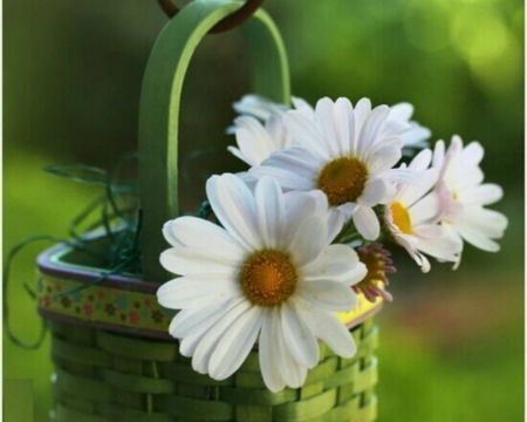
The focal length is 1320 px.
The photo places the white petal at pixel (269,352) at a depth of 42 cm.
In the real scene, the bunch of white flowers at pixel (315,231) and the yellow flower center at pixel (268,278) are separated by 2 cm, point to point.
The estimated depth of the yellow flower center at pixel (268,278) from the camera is 42 cm.
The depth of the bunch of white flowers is 42 cm.
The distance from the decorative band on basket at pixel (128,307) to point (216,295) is 5 cm.
